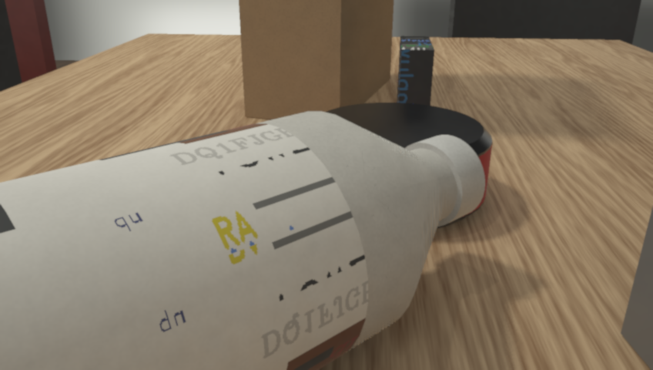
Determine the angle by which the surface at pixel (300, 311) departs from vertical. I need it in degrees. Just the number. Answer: 11
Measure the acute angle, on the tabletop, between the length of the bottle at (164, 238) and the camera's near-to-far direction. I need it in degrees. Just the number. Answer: 48
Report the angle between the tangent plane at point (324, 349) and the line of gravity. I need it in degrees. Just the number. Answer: 17
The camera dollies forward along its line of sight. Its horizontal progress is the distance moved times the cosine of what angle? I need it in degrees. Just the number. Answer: 23
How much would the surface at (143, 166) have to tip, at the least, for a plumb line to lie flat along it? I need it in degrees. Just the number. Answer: 83
